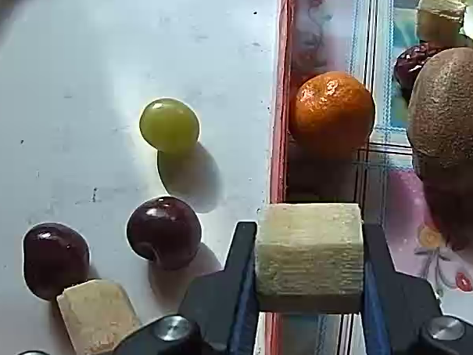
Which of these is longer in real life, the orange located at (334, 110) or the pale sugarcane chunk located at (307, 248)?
the orange

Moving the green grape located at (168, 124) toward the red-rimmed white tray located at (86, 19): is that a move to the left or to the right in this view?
left

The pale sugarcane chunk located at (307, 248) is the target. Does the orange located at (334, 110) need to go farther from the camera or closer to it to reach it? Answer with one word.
closer

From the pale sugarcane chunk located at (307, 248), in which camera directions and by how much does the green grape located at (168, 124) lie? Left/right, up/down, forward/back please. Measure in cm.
5.7 cm left; 2.5 cm up; 8.9 cm forward

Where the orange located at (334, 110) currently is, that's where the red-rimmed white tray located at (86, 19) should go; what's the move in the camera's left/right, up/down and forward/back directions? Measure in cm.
13.9 cm right; 5.3 cm down; 7.0 cm back

